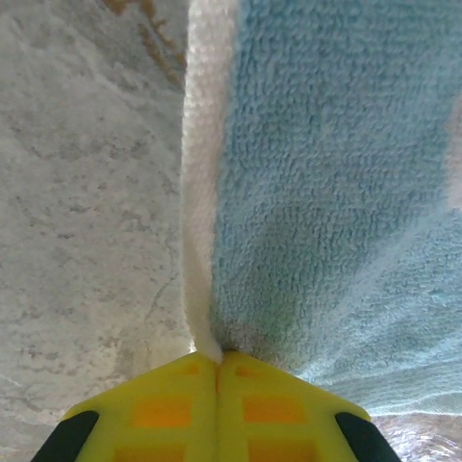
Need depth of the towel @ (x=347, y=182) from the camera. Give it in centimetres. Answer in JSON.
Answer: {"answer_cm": 8}
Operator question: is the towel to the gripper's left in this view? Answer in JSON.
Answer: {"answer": false}
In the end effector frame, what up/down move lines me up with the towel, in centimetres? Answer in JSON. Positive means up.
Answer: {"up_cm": 5}
